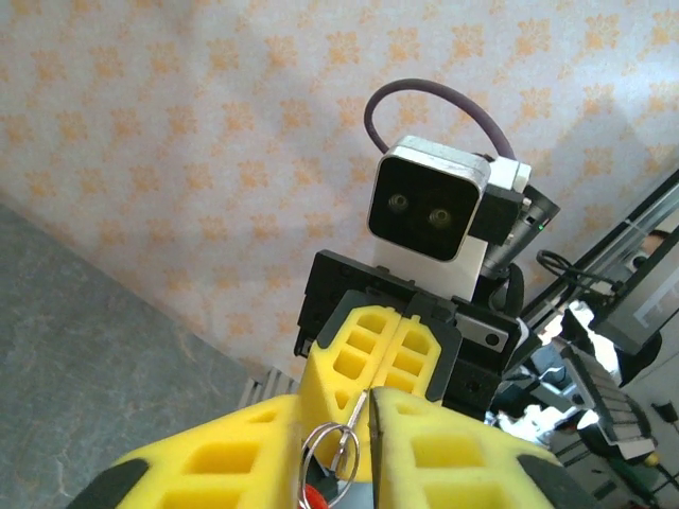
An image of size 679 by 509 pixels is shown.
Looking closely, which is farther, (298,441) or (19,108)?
(19,108)

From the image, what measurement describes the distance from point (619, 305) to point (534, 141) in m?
0.278

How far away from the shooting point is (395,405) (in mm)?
80

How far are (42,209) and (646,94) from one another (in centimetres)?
101.5

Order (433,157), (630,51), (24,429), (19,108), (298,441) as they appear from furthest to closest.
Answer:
(19,108) → (630,51) → (24,429) → (433,157) → (298,441)

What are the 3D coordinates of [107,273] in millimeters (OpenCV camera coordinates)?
(-421, 33, 770)

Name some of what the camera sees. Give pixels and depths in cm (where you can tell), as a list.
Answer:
- key (353, 418): 13.1 cm
- ring (323, 451)

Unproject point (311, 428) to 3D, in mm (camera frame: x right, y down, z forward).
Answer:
(-8, 59, 142)

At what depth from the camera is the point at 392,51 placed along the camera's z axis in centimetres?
63.1

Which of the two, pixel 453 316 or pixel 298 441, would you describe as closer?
pixel 298 441

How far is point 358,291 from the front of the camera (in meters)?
0.198

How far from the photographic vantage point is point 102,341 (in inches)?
23.27

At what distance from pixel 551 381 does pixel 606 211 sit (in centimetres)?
33.6

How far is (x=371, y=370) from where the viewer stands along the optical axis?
0.483 feet

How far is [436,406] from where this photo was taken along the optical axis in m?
0.080

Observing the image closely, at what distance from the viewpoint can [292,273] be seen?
29.75 inches

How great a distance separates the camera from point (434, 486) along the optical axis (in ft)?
0.186

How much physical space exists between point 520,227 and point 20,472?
19.81 inches
